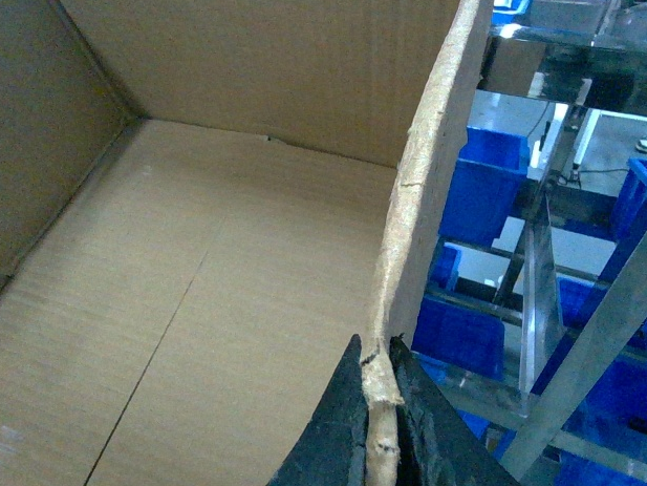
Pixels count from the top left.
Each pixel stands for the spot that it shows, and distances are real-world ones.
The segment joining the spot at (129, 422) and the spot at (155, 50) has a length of 256mm.
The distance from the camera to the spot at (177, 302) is 291mm.
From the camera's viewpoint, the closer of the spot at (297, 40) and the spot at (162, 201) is the spot at (297, 40).
